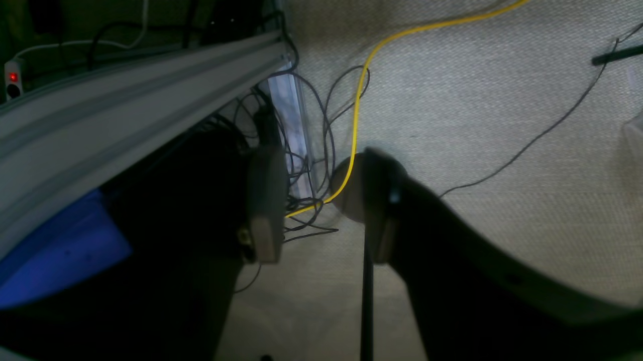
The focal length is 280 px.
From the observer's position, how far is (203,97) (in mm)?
370

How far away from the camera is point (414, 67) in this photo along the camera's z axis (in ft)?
2.185

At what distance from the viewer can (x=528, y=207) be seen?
2.610ft

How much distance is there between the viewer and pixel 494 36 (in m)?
0.607

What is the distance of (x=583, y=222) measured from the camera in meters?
0.788

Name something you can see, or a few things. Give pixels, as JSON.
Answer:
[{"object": "aluminium rail", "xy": [125, 100]}, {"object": "yellow cable", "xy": [358, 100]}]

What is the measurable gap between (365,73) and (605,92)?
21.58 inches

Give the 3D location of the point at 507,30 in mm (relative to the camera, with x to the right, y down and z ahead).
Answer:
(406, -329, 598)

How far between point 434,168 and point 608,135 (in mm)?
407

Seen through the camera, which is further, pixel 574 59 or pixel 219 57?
pixel 574 59

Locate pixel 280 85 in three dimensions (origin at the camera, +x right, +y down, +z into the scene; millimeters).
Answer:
(-113, -253, 734)

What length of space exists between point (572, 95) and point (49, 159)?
91.8cm

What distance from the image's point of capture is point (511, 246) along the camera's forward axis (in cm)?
87.2

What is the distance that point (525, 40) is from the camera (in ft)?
1.974

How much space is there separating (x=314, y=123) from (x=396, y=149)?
0.246m

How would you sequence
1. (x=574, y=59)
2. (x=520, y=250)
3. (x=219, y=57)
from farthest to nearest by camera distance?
(x=520, y=250), (x=574, y=59), (x=219, y=57)

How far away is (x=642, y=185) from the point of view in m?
0.706

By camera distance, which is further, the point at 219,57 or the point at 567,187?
the point at 567,187
